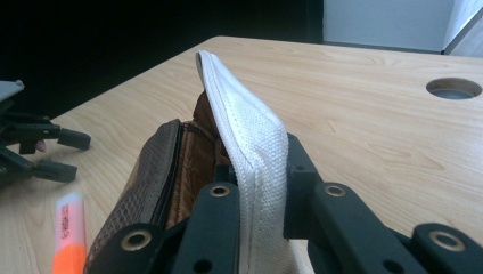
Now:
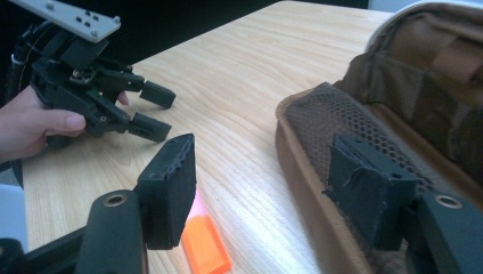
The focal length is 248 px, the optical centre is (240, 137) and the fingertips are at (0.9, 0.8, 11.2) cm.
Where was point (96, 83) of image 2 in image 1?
[6, 137]
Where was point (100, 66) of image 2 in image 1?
[10, 122]
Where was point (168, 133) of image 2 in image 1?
[75, 173]
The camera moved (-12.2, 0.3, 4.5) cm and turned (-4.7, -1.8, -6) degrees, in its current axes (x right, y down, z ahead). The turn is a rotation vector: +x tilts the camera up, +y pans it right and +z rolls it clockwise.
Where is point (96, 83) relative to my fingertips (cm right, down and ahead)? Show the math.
Same point in image 1: (6, 137)
Lens distortion: small
Without the rotation = (6, 137) rotated by (4.7, 1.8, 6) degrees = (21, 93)
Parallax in x = 21 − 96 = -75 px
Pixels from centre = 21 − 240 = -219 px
Depth = (focal length × move right − pixels from centre × move ahead) / parallax = (248 × (-12.2) − (-219) × 4.5) / (-75) = (-3025.6 − (-985.5)) / (-75) = -2040.1 / (-75) = 27.2 cm
Right of the camera ≈ -16.0 cm
Down from the camera ≈ -5.9 cm
Offset = (right, down, depth) − fingertips = (-16.0, -5.9, 27.2) − (0.9, 0.8, 11.2) = (-16.9, -6.7, 16.0) cm
Would closing now pinch that exact spot? no
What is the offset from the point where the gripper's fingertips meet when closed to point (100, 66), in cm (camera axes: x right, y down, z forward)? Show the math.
Same point in image 1: (10, 122)
Lens distortion: small
Without the rotation = (10, 122) rotated by (4.7, 1.8, 6) degrees = (25, 79)
Parallax in x = 25 − 100 = -75 px
Pixels from centre = 25 − 240 = -215 px
Depth = (focal length × move right − pixels from centre × move ahead) / parallax = (248 × (-12.2) − (-215) × 4.5) / (-75) = (-3025.6 − (-967.5)) / (-75) = -2058.1 / (-75) = 27.4 cm
Right of the camera = (x − centre x) × depth / focal length = (100 − 240) × 27.4 / 248 = -15.5 cm
Down from the camera = (y − centre y) × depth / focal length = (66 − 137) × 27.4 / 248 = -7.8 cm
Offset = (right, down, depth) − fingertips = (-15.5, -7.8, 27.4) − (0.9, 0.8, 11.2) = (-16.4, -8.6, 16.2) cm
Would closing now pinch that exact spot? no
